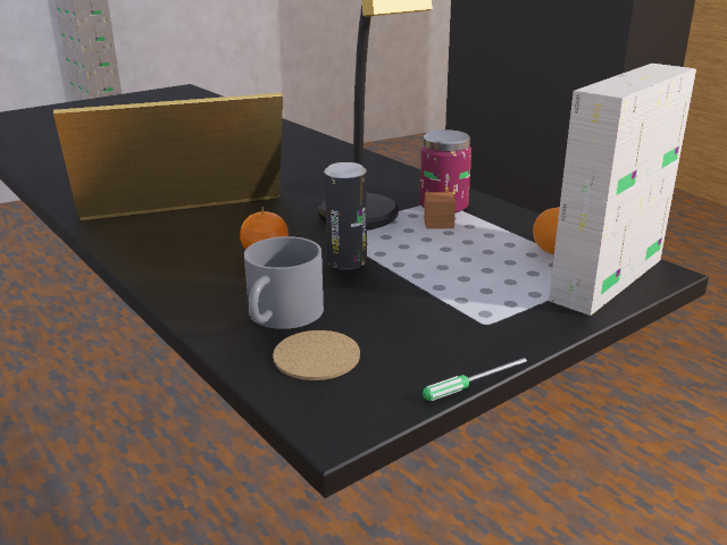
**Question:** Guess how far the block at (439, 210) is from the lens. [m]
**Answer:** around 1.086 m

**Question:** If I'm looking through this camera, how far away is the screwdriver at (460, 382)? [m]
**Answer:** around 0.726 m

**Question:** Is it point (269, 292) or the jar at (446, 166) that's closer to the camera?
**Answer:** point (269, 292)

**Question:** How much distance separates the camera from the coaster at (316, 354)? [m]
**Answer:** around 0.786 m

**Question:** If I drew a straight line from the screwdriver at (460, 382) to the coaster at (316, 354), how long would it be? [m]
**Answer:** around 0.158 m

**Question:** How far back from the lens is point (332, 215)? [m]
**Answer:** around 0.945 m

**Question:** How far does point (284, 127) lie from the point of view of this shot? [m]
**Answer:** around 1.614 m

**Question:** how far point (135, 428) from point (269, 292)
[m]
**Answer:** around 1.498 m

